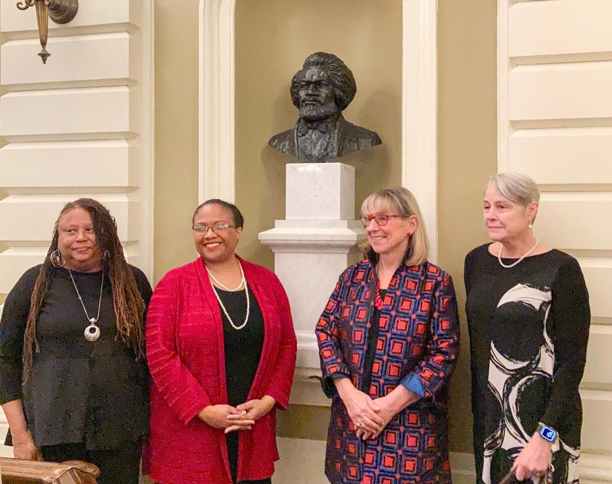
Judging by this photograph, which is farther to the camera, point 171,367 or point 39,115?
point 39,115

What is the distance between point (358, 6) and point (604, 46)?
1.22 meters

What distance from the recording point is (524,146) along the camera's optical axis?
2988mm

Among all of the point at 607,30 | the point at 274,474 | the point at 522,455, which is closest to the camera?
the point at 522,455

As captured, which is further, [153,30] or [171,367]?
[153,30]

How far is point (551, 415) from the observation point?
2.38 meters

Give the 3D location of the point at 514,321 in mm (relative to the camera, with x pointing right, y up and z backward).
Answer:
(709, -272, -2467)

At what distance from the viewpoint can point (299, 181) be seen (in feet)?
10.8

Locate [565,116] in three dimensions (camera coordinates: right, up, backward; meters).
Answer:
(1.05, 0.51, -2.94)

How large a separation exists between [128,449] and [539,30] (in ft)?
7.69

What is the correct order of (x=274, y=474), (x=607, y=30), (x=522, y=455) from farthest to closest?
(x=274, y=474)
(x=607, y=30)
(x=522, y=455)

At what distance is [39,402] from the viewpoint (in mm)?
2645

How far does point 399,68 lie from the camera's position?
137 inches

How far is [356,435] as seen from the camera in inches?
104

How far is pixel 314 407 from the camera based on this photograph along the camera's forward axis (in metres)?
3.37

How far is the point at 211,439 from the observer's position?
275cm

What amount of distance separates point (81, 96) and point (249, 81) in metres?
0.84

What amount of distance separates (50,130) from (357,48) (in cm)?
160

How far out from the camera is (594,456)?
2.93 meters

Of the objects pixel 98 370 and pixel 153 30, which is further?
pixel 153 30

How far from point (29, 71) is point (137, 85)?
1.94ft

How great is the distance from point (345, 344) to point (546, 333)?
28.6 inches

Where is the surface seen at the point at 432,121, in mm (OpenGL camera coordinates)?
(552, 527, -3160)
